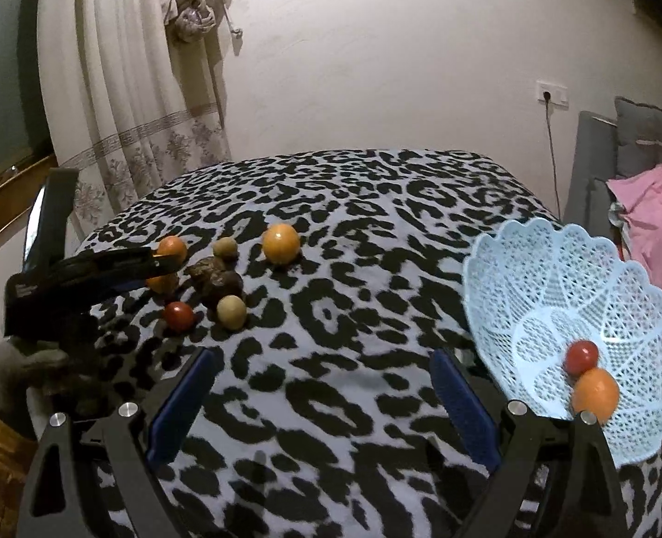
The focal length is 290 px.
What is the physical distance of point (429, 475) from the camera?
12.2 cm

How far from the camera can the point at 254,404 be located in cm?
17.1

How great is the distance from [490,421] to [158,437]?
0.096 meters

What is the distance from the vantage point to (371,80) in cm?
98.3

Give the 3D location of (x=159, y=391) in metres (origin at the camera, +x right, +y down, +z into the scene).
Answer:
(-0.056, 0.040, 0.074)

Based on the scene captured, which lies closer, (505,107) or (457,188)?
(457,188)

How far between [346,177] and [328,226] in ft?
0.502

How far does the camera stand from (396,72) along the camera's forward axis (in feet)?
3.088

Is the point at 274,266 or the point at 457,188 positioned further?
the point at 457,188

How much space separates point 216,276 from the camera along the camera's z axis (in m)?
0.232

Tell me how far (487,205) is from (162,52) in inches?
45.11

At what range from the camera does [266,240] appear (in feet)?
0.908

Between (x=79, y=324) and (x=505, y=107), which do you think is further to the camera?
(x=505, y=107)

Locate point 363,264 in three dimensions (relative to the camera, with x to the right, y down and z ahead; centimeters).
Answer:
(3.1, -0.5, 27.2)

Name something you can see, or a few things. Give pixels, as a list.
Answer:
- red fruit (581,359)

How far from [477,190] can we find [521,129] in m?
0.967

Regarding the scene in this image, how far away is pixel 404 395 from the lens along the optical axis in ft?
0.546

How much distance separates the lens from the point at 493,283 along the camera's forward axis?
0.198 meters
